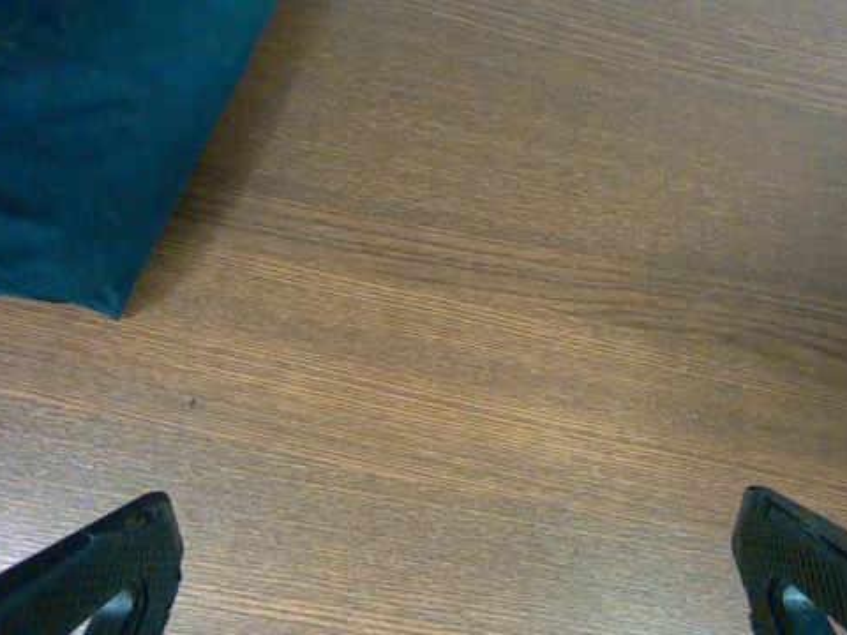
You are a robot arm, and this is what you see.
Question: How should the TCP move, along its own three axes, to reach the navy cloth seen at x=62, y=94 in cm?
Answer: Move 18.9 centimeters left, 5.0 centimeters up and 21.6 centimeters forward.

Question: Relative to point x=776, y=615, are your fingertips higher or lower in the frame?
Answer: The fingertips are higher in the frame.

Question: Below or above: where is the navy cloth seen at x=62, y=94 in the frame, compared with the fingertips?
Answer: The navy cloth seen at x=62, y=94 appears above the fingertips in the frame.

